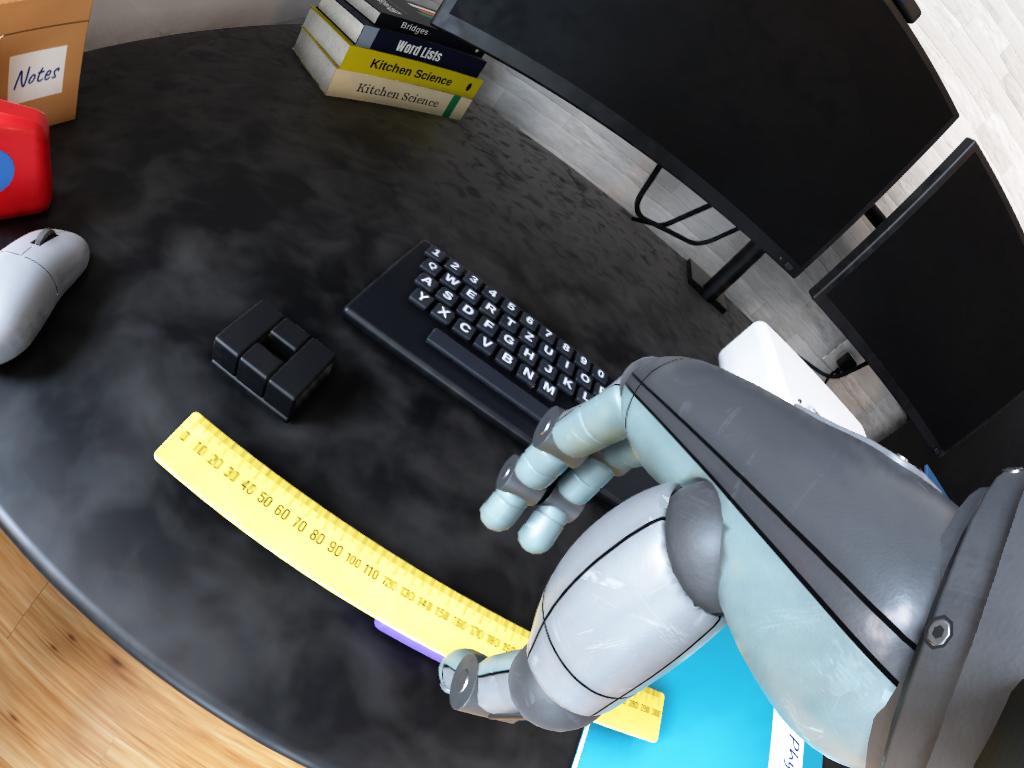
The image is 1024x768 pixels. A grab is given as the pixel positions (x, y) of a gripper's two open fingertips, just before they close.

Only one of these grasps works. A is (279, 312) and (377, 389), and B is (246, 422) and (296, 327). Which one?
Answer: B

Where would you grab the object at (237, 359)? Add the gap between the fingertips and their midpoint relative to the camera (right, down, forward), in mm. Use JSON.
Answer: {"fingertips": [[208, 339], [311, 426]], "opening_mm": 83, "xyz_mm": [-146, -1, 257]}

